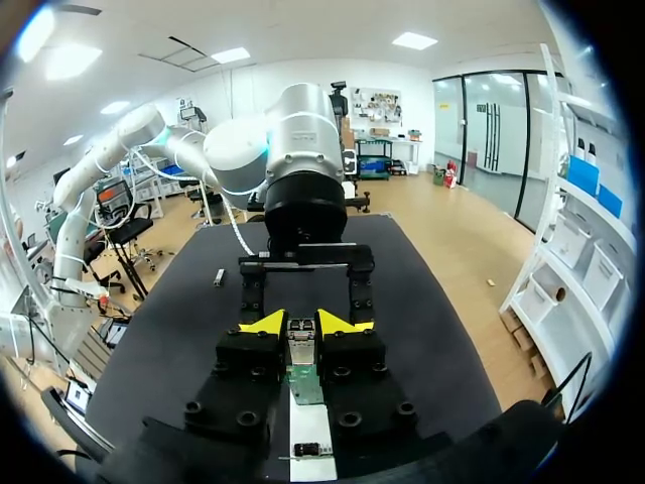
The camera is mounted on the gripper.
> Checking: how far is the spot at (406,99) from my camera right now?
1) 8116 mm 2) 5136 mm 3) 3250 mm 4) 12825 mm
3) 3250 mm
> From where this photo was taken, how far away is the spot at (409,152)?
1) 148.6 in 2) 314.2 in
1) 148.6 in
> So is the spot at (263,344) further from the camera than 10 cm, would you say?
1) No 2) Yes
1) No
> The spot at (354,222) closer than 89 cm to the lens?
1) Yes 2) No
1) Yes
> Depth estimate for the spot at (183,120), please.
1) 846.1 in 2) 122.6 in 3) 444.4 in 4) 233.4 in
2) 122.6 in
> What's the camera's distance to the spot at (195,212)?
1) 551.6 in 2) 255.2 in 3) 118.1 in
3) 118.1 in
